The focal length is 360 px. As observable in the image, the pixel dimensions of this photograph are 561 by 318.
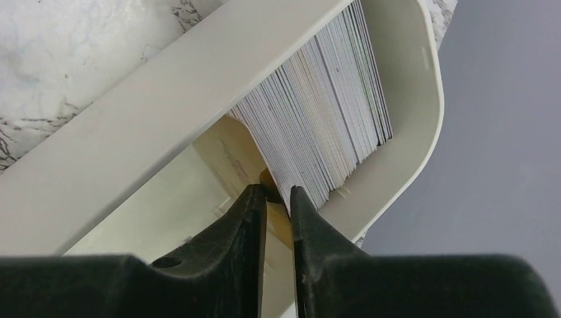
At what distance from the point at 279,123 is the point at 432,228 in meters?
0.242

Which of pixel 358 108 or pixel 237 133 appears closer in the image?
pixel 237 133

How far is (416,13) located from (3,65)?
0.520 feet

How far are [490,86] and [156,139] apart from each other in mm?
287

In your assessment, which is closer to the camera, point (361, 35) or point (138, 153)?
point (138, 153)

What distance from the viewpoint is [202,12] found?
16.5cm

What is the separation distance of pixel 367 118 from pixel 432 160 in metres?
0.186

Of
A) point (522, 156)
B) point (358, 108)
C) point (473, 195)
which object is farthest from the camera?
point (473, 195)

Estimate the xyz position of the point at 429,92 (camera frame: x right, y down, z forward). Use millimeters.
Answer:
(71, -31, 166)

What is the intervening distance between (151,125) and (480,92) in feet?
0.932

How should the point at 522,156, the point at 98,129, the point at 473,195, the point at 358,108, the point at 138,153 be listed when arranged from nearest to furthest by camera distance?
the point at 138,153 → the point at 98,129 → the point at 358,108 → the point at 522,156 → the point at 473,195

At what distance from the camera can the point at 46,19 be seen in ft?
0.439

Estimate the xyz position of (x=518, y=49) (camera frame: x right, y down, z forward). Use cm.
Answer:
(19.2, -8.8, 27.8)

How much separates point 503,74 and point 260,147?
24.6 centimetres

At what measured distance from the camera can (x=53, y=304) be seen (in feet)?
0.105

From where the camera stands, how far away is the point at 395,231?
1.174 feet

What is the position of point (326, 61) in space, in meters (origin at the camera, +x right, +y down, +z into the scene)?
(0.019, -0.041, 0.148)

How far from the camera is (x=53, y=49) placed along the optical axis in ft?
0.455

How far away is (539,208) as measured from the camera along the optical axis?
26.4cm

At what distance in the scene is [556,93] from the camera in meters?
0.259

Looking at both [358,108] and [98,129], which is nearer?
[98,129]

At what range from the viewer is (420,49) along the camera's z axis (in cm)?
15.2

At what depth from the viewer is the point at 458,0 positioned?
276mm
